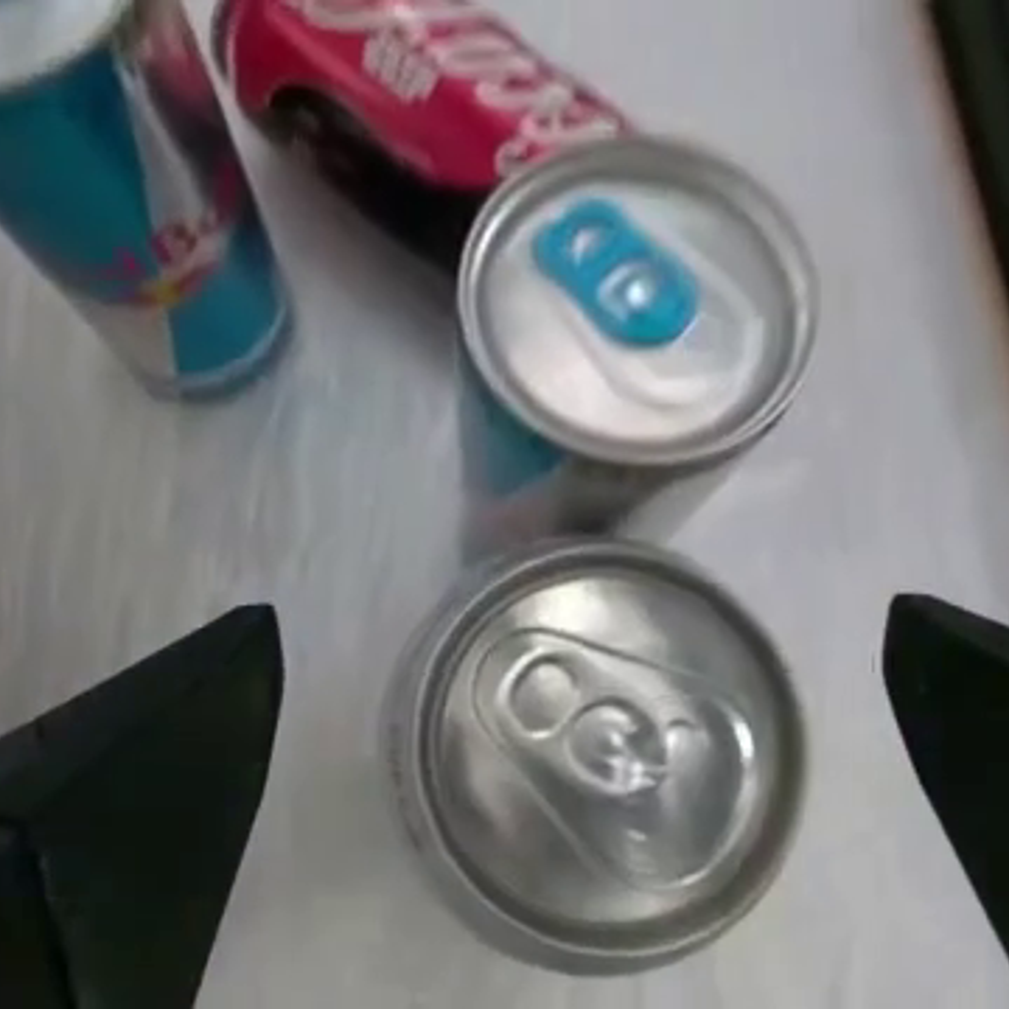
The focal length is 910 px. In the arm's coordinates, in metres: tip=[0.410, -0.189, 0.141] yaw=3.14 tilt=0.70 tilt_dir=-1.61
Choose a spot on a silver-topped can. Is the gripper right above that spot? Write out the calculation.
Silver-topped can: at (598, 735)
Going straight down, the gripper lands at: (559, 684)
Gap right in the picture ≈ 0.006 m
Gap up in the picture ≈ -0.007 m
Picture right, in the arm's axes = (cos(yaw), sin(yaw)) = (cos(3.14), sin(3.14)) = (-1.000, 0.002)
Picture up, in the arm's axes = (-sin(yaw), cos(yaw)) = (-0.002, -1.000)
Move = gap right × picture right + gap up × picture up = 0.006 × (-1.000, 0.002) + (-0.007) × (-0.002, -1.000) = (-0.006, 0.007) m
Target = tip + move = (0.410, -0.189) + (-0.006, 0.007) = (0.404, -0.182) m
Distance to move = √((-0.006)² + 0.007²) = 0.009 m
Lined up (within 0.02 m)? 0.009 < 0.02, so yes
